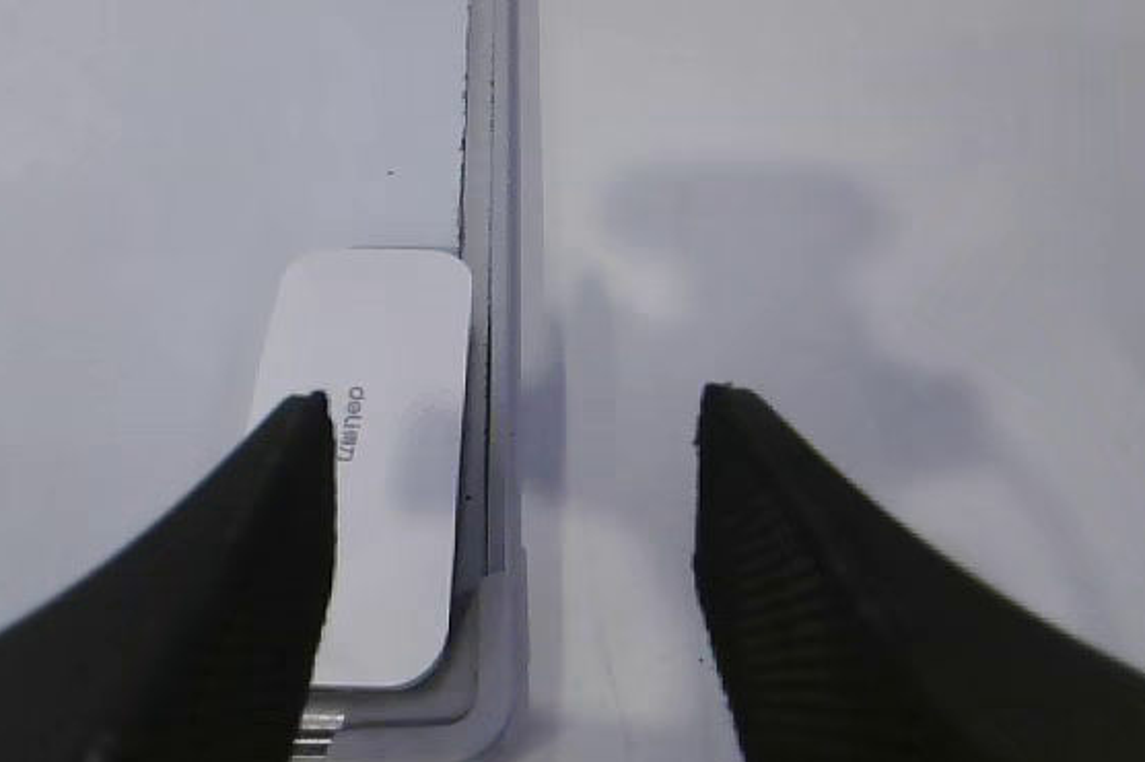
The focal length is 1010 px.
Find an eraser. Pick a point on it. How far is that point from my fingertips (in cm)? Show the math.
Where the fingertips would meet: pixel (512, 454), depth ≈ 12.1 cm
Eraser: pixel (373, 427), depth ≈ 28.2 cm
Forward = object depth − fingertip depth = 28.2 − 12.1 = 16.1 cm
Right of the fingertips ≈ -4.0 cm
Down from the fingertips ≈ 2.6 cm
Total distance = √(forward² + right² + down²) = √(16.1² + (-4.0)² + 2.6²) = 16.8 cm
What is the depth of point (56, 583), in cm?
29.3
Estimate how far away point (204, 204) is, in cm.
37.4
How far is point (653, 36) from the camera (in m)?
0.43
